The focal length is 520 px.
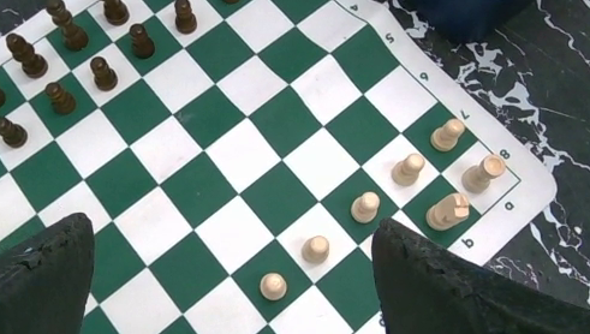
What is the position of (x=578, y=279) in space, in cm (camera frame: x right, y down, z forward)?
(17.4, 6.9, 33.8)

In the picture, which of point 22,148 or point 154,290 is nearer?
point 154,290

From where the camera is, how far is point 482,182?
0.339 meters

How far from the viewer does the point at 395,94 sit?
367mm

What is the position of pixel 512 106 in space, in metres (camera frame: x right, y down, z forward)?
(0.148, -0.042, 0.373)

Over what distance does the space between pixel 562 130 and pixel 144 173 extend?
28.2cm

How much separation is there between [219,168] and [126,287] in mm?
95

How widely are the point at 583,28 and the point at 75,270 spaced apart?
0.397 m

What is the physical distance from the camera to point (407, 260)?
0.121 m

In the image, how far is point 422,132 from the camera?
35.9cm

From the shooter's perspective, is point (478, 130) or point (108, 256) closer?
point (108, 256)

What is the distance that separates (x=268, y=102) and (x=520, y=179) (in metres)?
0.173

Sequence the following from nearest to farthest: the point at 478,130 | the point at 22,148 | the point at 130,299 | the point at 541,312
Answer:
1. the point at 541,312
2. the point at 130,299
3. the point at 22,148
4. the point at 478,130

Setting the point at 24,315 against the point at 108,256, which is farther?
the point at 108,256

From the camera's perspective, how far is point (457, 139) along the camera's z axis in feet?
1.130

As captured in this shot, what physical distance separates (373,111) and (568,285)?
0.162 metres

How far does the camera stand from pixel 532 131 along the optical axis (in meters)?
0.367

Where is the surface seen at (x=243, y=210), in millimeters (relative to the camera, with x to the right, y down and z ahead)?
(-34, 28, 333)

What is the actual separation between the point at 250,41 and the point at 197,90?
0.054 metres

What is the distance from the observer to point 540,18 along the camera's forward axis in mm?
397

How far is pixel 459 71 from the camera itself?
378 millimetres

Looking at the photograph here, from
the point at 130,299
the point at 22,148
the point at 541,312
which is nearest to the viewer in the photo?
the point at 541,312

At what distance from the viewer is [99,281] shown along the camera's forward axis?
31.2 cm
